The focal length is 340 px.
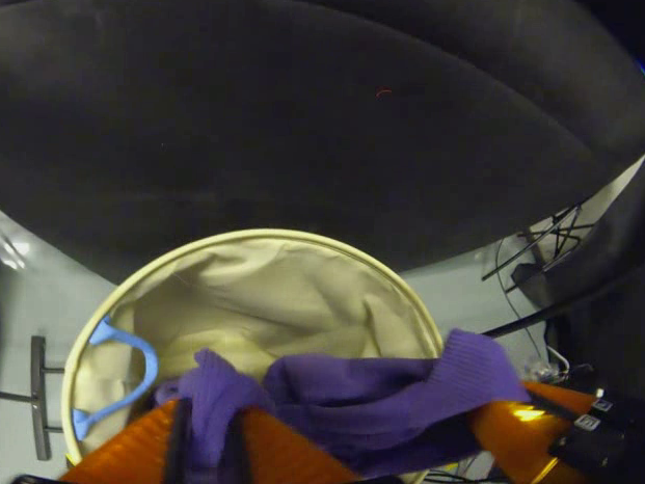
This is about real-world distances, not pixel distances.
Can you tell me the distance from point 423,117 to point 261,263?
0.296 m

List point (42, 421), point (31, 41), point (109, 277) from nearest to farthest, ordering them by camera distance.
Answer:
1. point (31, 41)
2. point (42, 421)
3. point (109, 277)

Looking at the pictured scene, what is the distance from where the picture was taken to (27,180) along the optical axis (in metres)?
0.322

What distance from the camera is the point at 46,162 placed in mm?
311

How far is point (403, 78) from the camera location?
1.112ft

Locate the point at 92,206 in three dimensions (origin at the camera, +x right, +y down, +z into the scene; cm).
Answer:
(-32.9, -6.8, 39.9)

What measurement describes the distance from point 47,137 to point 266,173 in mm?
291

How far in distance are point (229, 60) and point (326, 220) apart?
31.4 cm

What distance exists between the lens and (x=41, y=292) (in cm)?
49.8

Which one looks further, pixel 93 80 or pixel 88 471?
pixel 93 80

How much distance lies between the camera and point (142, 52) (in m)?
0.245

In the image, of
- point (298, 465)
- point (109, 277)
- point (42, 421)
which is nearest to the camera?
point (298, 465)

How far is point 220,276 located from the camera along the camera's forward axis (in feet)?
0.945

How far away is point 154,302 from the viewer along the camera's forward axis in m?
0.257

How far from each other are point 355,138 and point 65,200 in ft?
1.386

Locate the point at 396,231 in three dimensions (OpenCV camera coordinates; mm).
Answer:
(134, -23, 586)

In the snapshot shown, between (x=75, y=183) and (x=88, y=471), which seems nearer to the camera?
(x=88, y=471)

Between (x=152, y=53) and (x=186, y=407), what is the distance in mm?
341

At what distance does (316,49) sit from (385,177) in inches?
8.98

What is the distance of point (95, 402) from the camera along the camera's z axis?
0.162 m

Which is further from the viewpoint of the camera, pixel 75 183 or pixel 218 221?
pixel 218 221

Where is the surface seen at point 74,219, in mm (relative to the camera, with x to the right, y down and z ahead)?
(-382, -48, 413)

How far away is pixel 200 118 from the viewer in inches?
13.05
